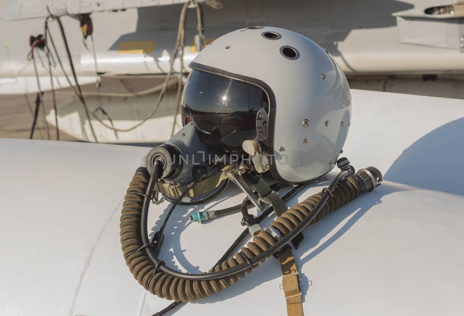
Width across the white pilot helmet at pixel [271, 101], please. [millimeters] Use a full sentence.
The estimated width of the white pilot helmet at pixel [271, 101] is 280 mm.
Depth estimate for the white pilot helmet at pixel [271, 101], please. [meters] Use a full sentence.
Looking through the camera, the white pilot helmet at pixel [271, 101] is about 0.887 m away.
